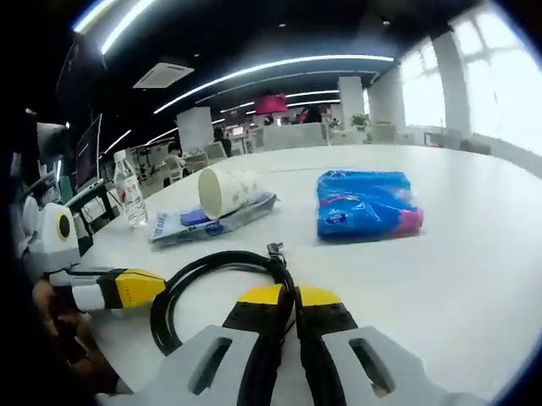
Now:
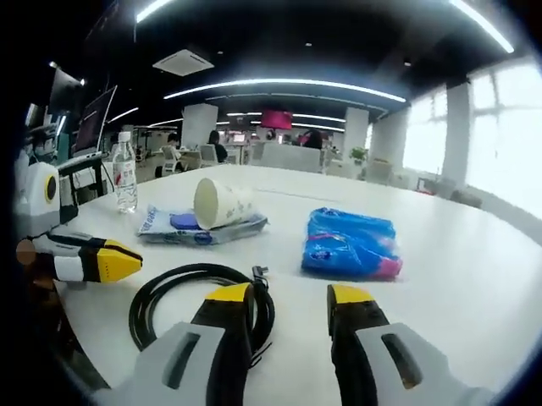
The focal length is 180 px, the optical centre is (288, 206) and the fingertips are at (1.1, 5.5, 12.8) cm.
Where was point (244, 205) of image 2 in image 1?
[249, 186]
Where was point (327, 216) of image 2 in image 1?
[335, 179]
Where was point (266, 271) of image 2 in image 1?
[281, 246]
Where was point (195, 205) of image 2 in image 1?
[201, 200]
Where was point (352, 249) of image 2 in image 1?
[368, 207]
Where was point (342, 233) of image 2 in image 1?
[355, 193]
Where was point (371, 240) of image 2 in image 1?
[386, 195]
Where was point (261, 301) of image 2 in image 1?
[279, 278]
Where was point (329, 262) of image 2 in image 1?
[346, 225]
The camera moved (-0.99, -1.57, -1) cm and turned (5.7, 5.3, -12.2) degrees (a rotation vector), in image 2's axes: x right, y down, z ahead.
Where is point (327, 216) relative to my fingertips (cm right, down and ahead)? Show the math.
Match in image 1: (335, 179)
Lens distortion: too large to triangulate
Depth ≈ 24.2 cm
Right of the camera ≈ 5.4 cm
Down from the camera ≈ 1.4 cm
From the fingertips = (right, down, depth) - fingertips = (5.4, 1.4, 24.2) - (1.1, 5.5, 12.8) = (4.3, -4.1, 11.4) cm
If I closed now, would that point be between the fingertips? no
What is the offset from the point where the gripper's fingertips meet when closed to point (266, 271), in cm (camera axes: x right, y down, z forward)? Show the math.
Match in image 1: (281, 246)
Lens distortion: too large to triangulate
Depth ≈ 19.3 cm
Right of the camera ≈ -2.5 cm
Down from the camera ≈ 7.2 cm
From the fingertips = (right, down, depth) - fingertips = (-2.5, 7.2, 19.3) - (1.1, 5.5, 12.8) = (-3.6, 1.7, 6.5) cm
If I closed now, would that point be between the fingertips? no
